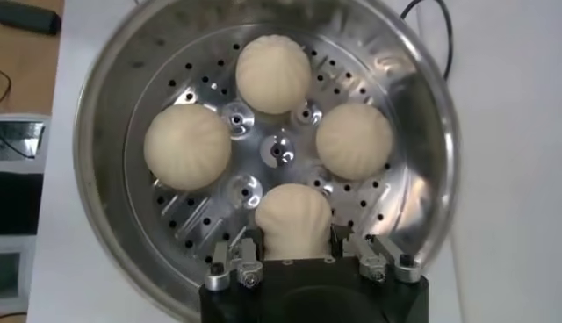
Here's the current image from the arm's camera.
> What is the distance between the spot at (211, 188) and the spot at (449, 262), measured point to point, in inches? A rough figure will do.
About 16 in.
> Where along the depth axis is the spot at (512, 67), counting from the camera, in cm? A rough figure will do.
Approximately 56 cm.
